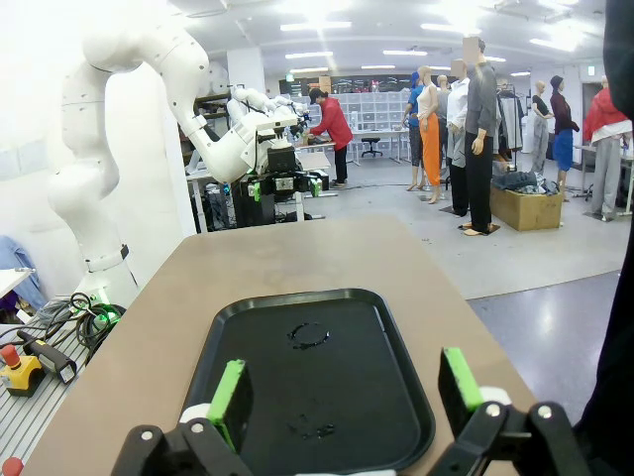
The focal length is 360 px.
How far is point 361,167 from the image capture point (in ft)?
20.057

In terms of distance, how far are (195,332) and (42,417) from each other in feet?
1.238

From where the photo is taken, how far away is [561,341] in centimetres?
161.1

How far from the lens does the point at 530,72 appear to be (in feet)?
18.335

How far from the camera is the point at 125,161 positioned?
5.651ft

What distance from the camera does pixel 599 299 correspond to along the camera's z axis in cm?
184.0

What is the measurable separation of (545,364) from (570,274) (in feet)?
3.754

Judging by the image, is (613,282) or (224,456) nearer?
(224,456)

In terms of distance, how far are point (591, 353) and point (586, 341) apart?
109 mm

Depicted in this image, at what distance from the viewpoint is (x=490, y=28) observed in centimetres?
444.4

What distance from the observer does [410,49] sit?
543.4 cm

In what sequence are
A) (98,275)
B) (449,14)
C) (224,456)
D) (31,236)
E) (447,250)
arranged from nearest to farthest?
(224,456)
(98,275)
(31,236)
(447,250)
(449,14)

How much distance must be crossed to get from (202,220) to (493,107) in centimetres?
273.7

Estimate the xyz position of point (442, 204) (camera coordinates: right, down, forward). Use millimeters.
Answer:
(1561, -531, 4077)

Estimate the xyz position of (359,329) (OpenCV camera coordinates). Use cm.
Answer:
(6.4, 10.6, 46.9)

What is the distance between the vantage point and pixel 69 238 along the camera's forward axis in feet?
6.173

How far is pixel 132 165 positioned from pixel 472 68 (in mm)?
2702

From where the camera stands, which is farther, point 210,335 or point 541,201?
point 541,201

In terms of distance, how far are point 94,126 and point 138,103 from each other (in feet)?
3.628

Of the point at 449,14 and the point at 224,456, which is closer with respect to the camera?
the point at 224,456

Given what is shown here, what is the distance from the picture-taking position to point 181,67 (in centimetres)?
65.6

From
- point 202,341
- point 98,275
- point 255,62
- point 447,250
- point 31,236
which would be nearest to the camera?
point 202,341

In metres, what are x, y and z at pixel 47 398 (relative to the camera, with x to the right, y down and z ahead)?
(-0.522, 0.294, 0.536)
